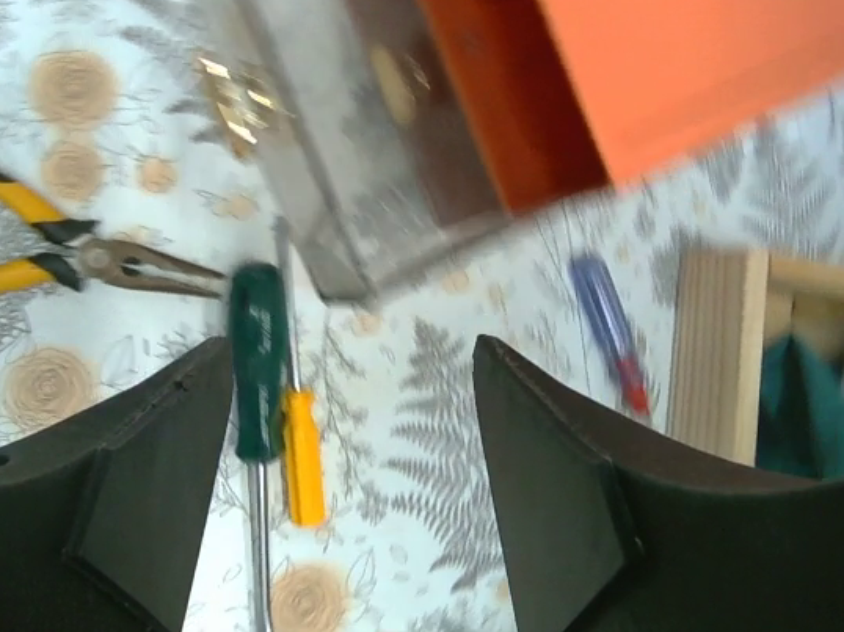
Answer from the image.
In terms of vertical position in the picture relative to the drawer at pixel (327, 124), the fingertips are further down.
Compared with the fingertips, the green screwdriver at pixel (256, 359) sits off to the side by 4.8 cm to the left.
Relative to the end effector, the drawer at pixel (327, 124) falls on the left.
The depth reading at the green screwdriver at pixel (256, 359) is 29.8 cm.
